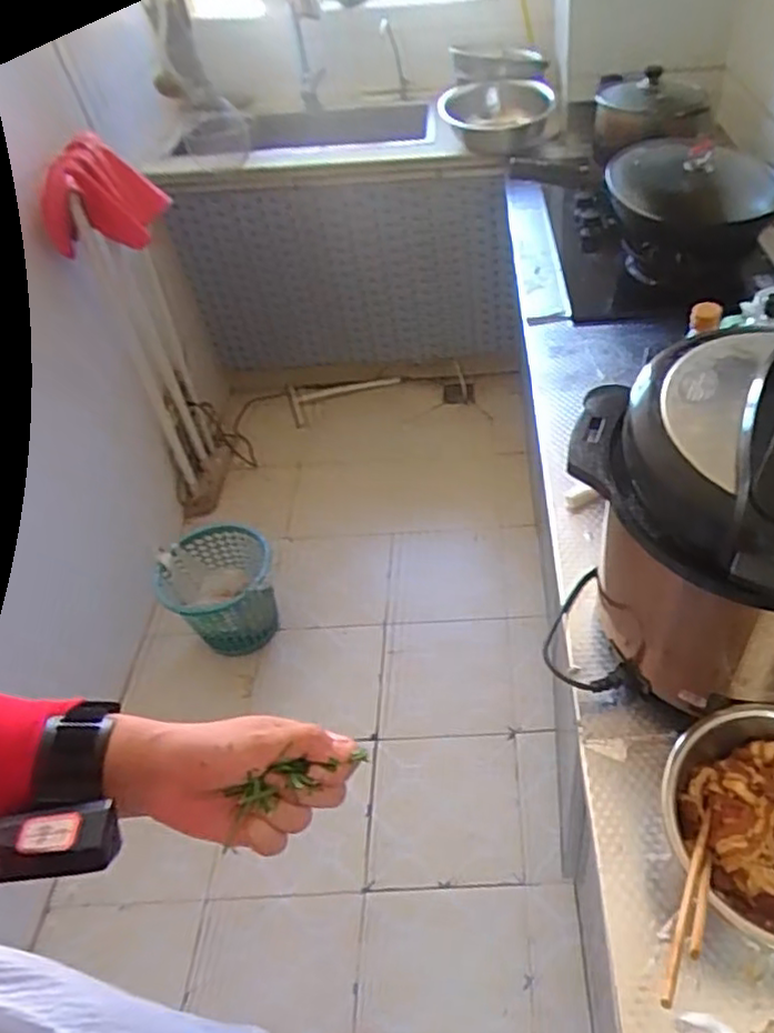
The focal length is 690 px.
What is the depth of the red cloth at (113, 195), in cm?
146.0
